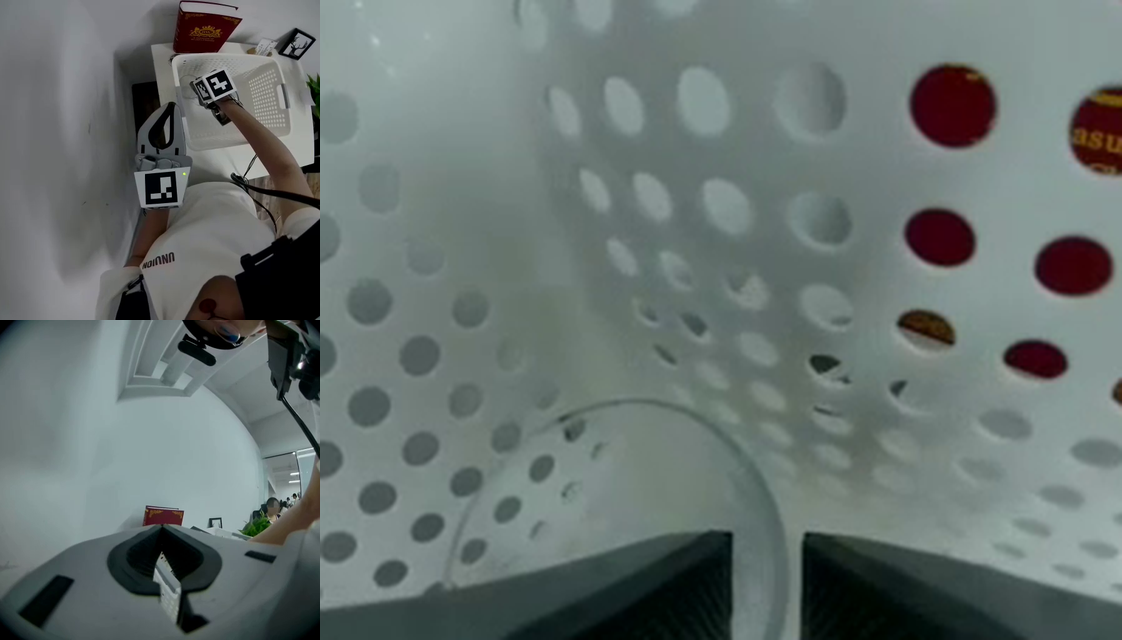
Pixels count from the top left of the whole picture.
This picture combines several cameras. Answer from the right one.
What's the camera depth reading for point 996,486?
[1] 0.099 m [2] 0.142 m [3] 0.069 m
3
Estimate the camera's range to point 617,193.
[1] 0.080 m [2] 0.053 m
1
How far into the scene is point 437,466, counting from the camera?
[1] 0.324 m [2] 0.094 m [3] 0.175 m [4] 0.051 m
2
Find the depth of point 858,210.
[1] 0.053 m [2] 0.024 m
1
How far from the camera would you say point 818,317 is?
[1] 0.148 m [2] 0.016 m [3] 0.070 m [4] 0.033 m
3
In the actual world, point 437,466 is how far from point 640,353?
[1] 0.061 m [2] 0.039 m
1
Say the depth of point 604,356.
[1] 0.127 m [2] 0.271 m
1
